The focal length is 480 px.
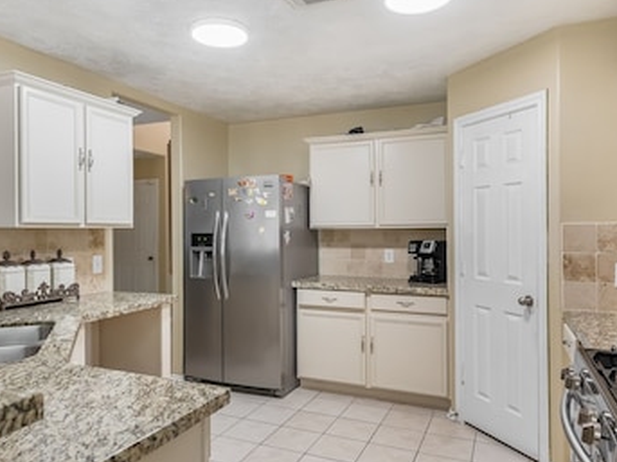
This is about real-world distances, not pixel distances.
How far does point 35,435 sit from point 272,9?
2.14 meters

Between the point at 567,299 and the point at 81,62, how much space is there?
3.15 m

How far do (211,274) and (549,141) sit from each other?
261 centimetres

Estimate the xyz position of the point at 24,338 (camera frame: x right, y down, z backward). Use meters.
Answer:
(-1.34, 0.51, -2.17)

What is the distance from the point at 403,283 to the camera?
12.5ft

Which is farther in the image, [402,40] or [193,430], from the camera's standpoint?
[402,40]

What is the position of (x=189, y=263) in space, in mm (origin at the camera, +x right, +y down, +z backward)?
(-1016, 282, -4002)

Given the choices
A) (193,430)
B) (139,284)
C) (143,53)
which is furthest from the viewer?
(139,284)

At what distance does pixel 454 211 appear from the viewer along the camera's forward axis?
322 centimetres

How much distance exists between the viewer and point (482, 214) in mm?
3001

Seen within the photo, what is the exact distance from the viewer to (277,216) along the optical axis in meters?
3.72

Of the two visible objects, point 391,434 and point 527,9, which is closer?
point 527,9

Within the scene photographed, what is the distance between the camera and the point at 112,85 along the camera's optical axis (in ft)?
11.1

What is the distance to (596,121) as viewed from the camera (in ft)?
8.10

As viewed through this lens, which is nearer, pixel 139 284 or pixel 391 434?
pixel 391 434

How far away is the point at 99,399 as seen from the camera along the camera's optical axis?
108 cm

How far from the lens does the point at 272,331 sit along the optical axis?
12.2 feet

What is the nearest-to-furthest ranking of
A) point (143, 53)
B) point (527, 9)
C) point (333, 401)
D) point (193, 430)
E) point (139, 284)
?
point (193, 430) < point (527, 9) < point (143, 53) < point (333, 401) < point (139, 284)

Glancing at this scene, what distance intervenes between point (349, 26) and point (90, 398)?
2230mm

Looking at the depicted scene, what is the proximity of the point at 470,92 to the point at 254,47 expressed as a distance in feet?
4.60

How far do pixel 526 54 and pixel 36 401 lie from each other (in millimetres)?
2924

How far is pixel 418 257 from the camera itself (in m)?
3.80

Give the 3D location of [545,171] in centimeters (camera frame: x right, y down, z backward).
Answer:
(126, -31, -259)
